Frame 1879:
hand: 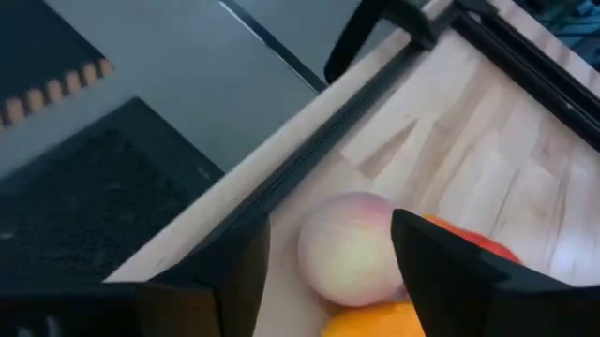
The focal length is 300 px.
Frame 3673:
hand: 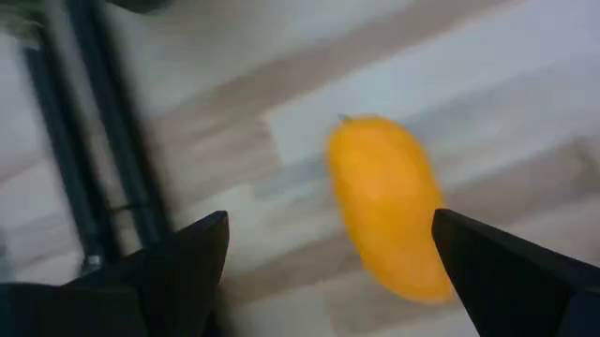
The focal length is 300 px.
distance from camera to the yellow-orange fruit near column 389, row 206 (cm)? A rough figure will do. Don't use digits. Eighteen centimetres
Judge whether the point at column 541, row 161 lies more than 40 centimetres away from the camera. No
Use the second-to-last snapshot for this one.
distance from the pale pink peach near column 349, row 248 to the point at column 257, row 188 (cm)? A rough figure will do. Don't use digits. Nine centimetres
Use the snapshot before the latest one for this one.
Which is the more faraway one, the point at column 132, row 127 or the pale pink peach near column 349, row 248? The point at column 132, row 127
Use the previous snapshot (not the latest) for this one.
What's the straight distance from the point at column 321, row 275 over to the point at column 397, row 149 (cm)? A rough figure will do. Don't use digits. Seventeen centimetres
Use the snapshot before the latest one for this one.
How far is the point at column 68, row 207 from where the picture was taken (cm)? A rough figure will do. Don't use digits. Forty-five centimetres
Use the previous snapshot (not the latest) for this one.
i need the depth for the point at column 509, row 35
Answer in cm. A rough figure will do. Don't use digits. Forty-three centimetres
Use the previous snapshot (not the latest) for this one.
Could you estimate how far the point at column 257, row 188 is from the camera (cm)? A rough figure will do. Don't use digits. Twenty-three centimetres
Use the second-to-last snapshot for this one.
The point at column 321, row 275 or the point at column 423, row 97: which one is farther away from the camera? The point at column 423, row 97
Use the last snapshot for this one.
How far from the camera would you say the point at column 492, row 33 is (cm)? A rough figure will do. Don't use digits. Twenty centimetres
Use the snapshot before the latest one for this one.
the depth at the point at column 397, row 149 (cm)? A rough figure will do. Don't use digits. Thirty-one centimetres
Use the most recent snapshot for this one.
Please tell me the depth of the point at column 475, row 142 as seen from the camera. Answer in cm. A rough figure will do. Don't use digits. Twenty centimetres
